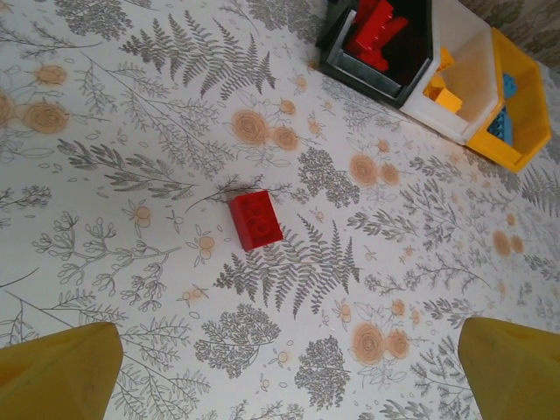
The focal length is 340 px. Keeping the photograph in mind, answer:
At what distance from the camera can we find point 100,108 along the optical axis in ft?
0.941

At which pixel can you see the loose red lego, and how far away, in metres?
(255, 220), 0.300 metres

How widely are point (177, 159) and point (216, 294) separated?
0.408 feet

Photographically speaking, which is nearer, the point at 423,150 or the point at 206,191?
the point at 206,191

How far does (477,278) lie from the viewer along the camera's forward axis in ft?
1.485

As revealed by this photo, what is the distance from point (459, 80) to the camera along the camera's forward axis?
19.94 inches

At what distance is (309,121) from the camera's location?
390 millimetres

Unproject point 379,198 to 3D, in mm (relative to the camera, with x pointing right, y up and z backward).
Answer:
(116, 15, -409)

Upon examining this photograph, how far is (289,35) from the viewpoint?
413 mm

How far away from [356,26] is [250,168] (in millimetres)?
254

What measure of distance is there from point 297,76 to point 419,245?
25.2 cm

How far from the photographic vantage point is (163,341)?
26.2 cm

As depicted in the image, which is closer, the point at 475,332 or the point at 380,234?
the point at 475,332

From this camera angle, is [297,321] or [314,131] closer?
[297,321]

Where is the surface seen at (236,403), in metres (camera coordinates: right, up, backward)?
(-0.037, -0.157, -0.274)

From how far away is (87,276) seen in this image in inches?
9.86

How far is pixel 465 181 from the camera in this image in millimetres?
499

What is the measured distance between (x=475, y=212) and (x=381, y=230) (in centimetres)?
19.1
